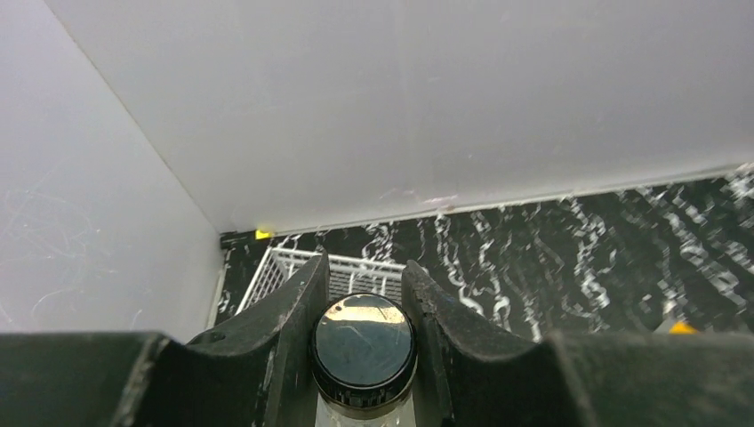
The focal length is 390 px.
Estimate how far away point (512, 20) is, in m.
0.466
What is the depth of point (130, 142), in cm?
51.9
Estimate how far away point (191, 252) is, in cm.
63.2
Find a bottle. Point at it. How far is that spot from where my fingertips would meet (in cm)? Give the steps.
Where the fingertips would meet: at (363, 263), depth ≈ 14.9 cm
Bottle: at (362, 346), depth ≈ 9.7 cm
Ahead = object depth - fingertip depth = 9.7 - 14.9 = -5.2 cm
Right of the fingertips ≈ 0.0 cm
Down from the fingertips ≈ 1.5 cm
Total distance = sqrt(ahead^2 + right^2 + down^2) = sqrt((-5.2)^2 + 0.0^2 + 1.5^2) = 5.4 cm
